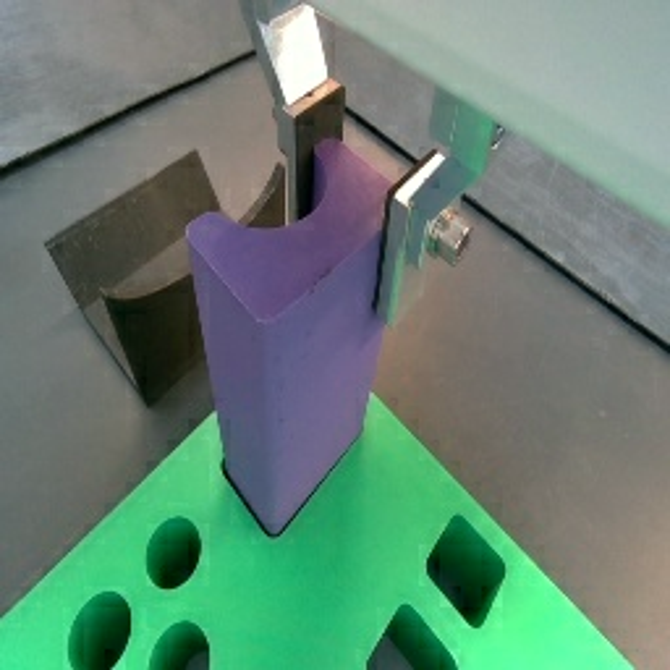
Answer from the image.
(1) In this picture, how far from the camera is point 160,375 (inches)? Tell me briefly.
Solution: Point 160,375 is at a depth of 9.8 inches.
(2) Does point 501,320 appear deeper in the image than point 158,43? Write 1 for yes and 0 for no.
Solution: 0
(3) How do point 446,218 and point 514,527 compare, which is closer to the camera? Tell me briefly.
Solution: Between point 514,527 and point 446,218, the nearer to the camera turns out to be point 446,218.
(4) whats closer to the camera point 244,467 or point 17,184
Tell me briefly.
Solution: Looking at point 244,467 and point 17,184, what sits nearer the lens is point 244,467.
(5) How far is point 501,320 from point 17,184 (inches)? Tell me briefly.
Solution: Taking depth into account, point 501,320 and point 17,184 are 15.9 inches apart.
